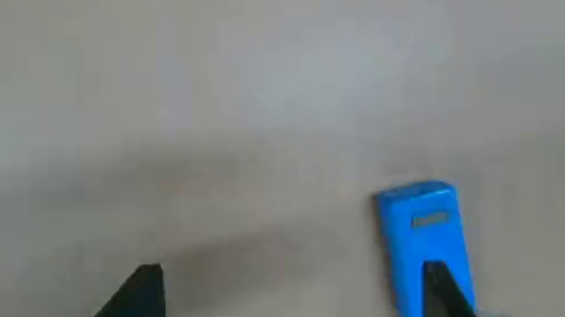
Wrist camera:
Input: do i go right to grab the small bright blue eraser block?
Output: yes
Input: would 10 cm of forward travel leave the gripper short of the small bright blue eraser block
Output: yes
